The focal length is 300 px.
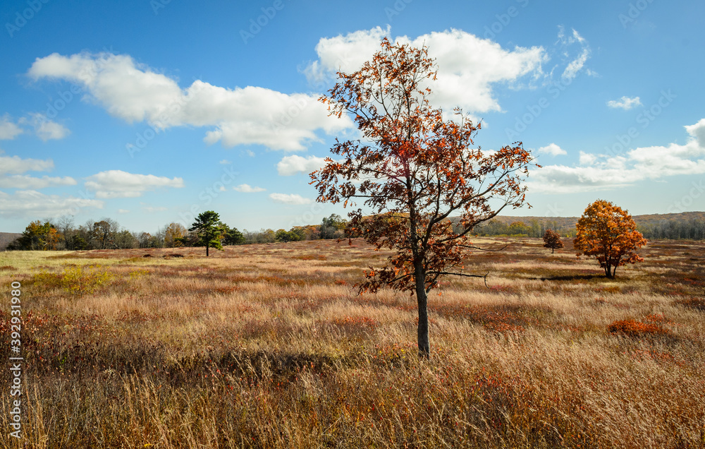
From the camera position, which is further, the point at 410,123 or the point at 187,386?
the point at 410,123

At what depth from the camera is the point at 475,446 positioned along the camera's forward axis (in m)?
3.42

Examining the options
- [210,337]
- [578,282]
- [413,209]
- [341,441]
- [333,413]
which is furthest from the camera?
[578,282]

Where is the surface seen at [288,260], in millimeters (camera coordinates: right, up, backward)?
(-9131, -5196, -43062)

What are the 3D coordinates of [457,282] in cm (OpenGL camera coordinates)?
(832, -459, -2377)

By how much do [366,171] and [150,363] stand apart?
218 inches

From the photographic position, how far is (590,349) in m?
6.90

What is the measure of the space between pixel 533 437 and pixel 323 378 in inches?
123

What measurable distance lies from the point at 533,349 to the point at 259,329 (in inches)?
277

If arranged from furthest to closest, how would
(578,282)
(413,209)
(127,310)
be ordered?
(578,282) → (127,310) → (413,209)

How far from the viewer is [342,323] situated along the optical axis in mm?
9609

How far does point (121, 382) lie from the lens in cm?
484

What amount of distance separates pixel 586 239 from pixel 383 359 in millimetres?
30906

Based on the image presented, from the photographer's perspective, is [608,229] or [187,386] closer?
[187,386]

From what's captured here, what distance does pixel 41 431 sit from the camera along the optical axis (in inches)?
130

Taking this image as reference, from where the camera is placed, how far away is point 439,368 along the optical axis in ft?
17.7

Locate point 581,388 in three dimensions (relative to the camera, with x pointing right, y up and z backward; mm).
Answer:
(3549, -2543, -4668)

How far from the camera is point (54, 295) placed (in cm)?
1285

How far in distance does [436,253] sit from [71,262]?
3941 cm

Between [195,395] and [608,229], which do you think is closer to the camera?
[195,395]

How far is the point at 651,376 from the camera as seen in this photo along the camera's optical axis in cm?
505

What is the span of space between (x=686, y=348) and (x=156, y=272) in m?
29.1

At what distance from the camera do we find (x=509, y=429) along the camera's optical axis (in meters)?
3.63
